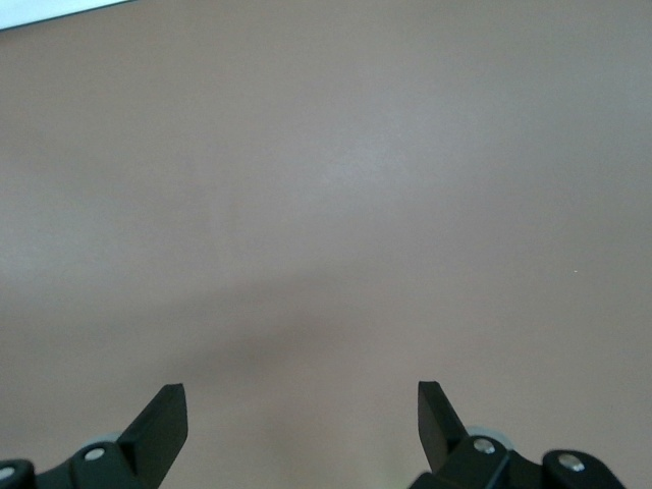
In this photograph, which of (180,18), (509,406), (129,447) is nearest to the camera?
(129,447)

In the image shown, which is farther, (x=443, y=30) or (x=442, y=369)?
(x=442, y=369)

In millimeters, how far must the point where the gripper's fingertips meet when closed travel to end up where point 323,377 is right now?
540

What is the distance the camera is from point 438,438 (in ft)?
0.400

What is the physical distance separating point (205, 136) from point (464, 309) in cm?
51.4

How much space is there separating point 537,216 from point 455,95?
0.786ft

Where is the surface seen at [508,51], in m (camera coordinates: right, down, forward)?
(0.286, -0.309, 0.619)

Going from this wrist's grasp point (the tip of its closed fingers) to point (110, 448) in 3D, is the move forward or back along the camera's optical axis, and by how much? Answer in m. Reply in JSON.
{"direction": "back", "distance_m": 0.058}

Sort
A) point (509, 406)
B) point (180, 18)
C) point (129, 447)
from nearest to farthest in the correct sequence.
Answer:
point (129, 447)
point (180, 18)
point (509, 406)

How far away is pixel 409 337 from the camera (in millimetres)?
669

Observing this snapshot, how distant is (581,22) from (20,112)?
90.1 centimetres

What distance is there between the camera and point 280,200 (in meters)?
0.647

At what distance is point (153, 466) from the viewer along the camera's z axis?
0.424 feet

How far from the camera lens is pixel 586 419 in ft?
2.250

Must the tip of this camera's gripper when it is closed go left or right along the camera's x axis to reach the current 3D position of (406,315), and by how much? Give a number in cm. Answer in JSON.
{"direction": "right", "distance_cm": 14.3}

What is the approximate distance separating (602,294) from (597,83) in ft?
1.140

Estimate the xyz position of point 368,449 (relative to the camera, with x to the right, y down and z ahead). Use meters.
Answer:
(0.070, 0.360, 0.692)

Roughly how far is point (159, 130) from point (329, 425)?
573 mm

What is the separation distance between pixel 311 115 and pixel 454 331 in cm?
43.1

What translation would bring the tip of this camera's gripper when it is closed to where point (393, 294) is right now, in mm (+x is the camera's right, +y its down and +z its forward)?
(120, 22, 498)

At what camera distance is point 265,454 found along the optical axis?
2.269ft

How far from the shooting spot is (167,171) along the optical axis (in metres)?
0.639

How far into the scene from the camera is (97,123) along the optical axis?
24.81 inches

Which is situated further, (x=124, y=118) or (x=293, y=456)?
(x=293, y=456)

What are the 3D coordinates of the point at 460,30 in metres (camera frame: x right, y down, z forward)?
(0.209, -0.341, 0.616)

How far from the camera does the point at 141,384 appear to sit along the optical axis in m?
0.677

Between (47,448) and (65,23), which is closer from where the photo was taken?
(65,23)
